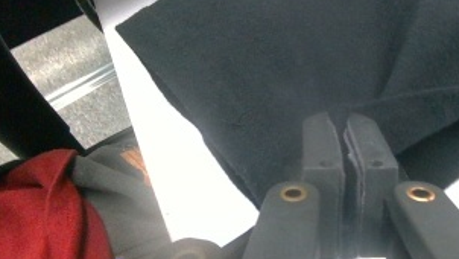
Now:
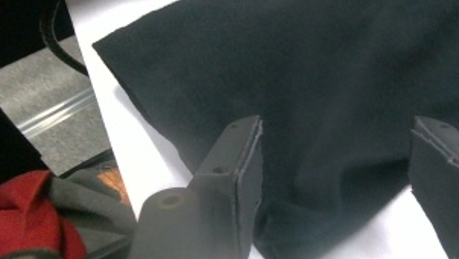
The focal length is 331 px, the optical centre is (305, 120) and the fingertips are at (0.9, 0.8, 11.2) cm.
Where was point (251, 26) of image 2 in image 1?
[292, 6]
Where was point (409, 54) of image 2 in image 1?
out of view
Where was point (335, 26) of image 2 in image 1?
[380, 5]
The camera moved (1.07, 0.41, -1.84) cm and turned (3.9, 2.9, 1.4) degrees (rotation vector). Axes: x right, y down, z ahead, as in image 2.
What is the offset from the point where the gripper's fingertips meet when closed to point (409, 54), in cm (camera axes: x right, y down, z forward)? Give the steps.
Match in image 1: out of view, so can't triangulate
Depth ≈ 20.5 cm
Right of the camera = (x - centre x) · depth / focal length = (409 - 305) · 20.5 / 331 = 6.4 cm
Down from the camera = (y - centre y) · depth / focal length = (54 - 120) · 20.5 / 331 = -4.1 cm
From the fingertips = (right, down, depth) - fingertips = (6.4, -4.1, 20.5) - (0.9, 0.8, 11.2) = (5.5, -4.9, 9.3) cm
If I closed now, would that point be between the fingertips? no
